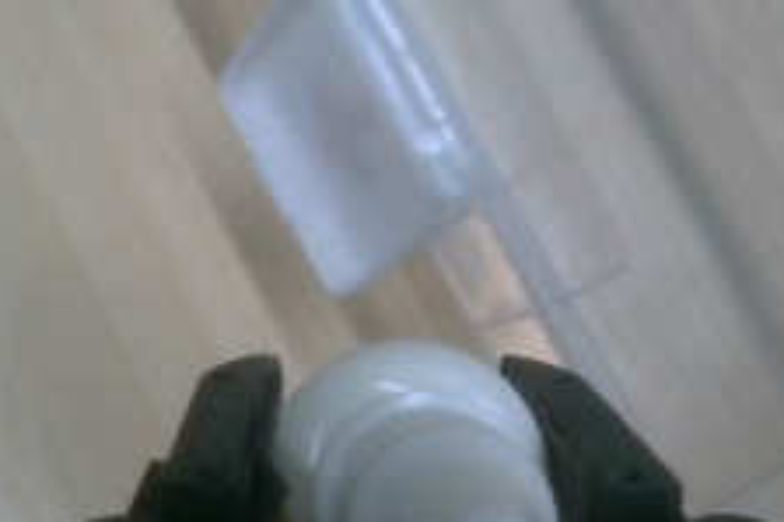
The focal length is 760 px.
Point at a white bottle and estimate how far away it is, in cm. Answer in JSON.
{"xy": [421, 513], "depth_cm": 7.0}
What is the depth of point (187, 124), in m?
0.255
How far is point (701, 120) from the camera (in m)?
0.257
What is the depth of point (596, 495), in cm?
7.4
